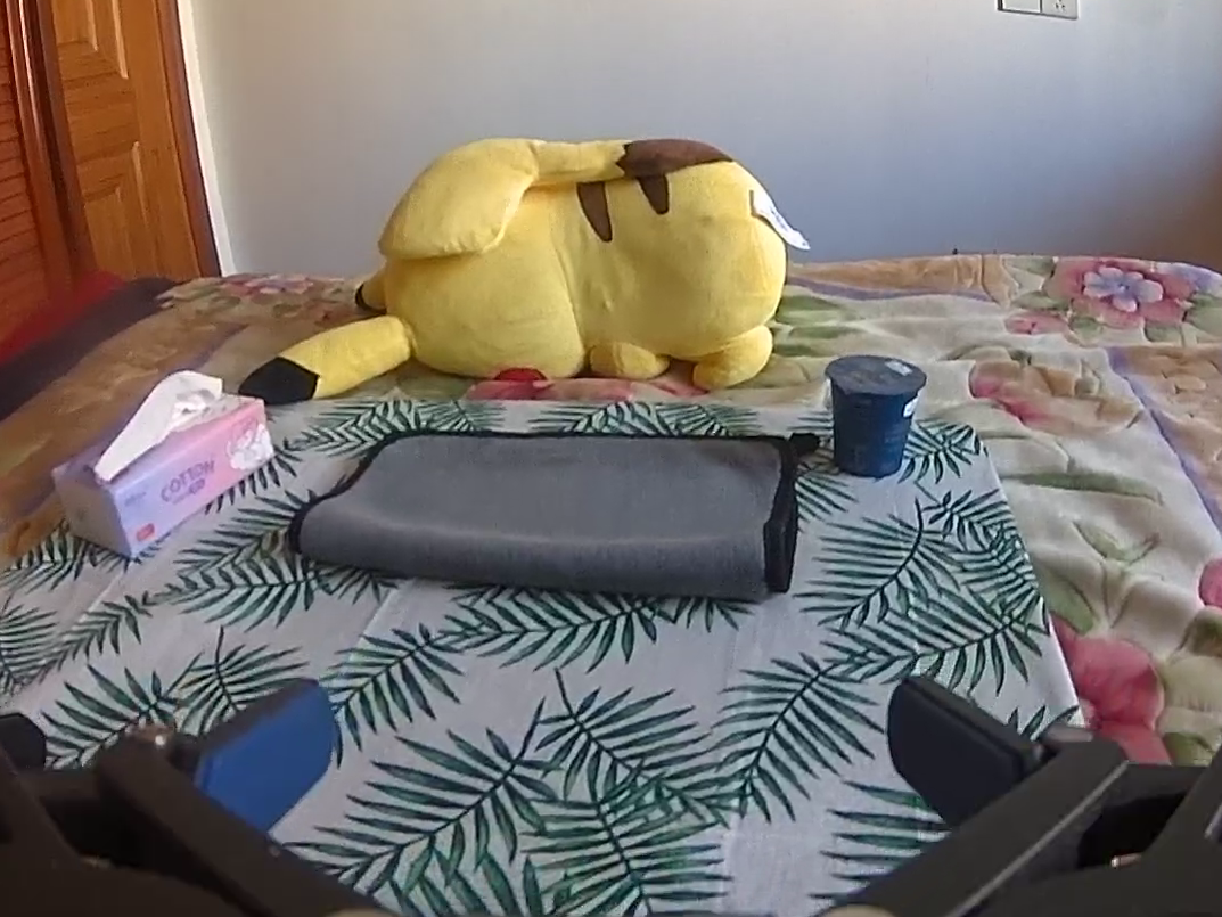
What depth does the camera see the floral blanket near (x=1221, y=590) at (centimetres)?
42.5 centimetres
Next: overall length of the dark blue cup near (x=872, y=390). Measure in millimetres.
80 millimetres
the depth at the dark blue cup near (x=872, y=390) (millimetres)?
513 millimetres
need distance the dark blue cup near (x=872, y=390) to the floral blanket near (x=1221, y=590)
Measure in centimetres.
26.5 centimetres
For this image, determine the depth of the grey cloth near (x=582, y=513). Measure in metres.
0.502 metres
